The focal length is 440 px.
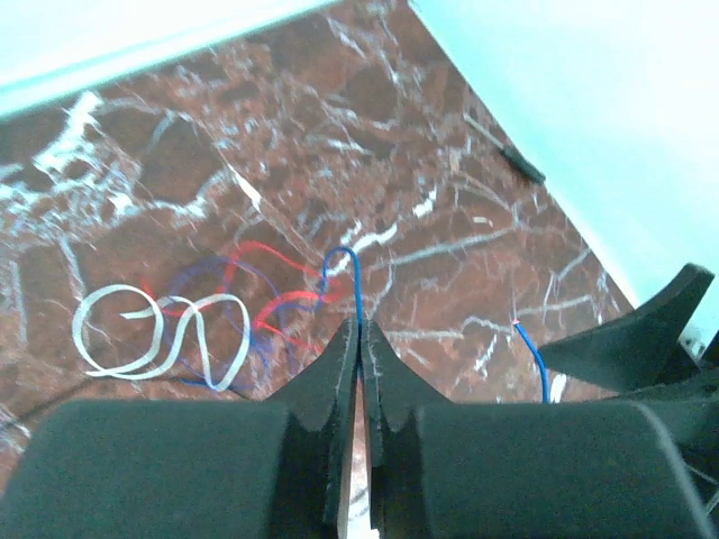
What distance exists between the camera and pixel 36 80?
39.2 cm

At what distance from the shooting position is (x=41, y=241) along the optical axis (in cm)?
36.2

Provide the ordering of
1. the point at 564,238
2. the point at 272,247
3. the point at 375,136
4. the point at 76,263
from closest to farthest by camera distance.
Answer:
the point at 76,263 < the point at 272,247 < the point at 375,136 < the point at 564,238

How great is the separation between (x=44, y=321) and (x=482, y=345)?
0.43 metres

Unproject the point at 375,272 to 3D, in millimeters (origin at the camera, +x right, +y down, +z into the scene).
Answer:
(16, 1, 480)

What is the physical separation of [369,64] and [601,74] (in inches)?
11.61

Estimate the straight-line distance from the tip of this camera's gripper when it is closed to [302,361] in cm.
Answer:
28.6

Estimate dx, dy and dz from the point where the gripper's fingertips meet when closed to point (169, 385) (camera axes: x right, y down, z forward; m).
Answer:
(-0.157, 0.080, 0.222)

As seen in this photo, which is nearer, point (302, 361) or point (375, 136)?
point (302, 361)

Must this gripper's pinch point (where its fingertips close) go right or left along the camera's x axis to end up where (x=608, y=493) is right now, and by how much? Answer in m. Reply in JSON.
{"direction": "right", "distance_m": 0.023}

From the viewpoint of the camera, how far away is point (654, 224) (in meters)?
0.61

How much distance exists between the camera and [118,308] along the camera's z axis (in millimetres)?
372

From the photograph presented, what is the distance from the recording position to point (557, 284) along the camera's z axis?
58.2 centimetres

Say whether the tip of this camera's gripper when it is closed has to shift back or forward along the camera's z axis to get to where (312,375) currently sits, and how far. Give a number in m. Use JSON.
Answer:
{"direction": "back", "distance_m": 0.056}

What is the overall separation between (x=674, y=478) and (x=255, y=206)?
1.450 ft

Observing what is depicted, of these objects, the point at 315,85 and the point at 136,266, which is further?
the point at 315,85

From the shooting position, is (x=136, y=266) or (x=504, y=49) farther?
(x=504, y=49)

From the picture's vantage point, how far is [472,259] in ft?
1.76

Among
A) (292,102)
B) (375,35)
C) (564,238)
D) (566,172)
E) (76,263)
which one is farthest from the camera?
(566,172)

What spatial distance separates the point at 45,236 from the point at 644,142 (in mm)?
674

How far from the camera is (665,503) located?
2.9cm

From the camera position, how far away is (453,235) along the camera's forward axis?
0.54 meters

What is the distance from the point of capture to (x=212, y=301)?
0.40 m

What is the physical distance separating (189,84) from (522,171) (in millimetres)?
431

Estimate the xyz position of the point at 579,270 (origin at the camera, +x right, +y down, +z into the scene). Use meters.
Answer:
(0.302, -0.001, 0.606)

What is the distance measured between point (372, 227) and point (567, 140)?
349mm

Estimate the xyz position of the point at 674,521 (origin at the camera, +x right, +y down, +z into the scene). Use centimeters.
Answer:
(2.1, 1.7, 2.9)
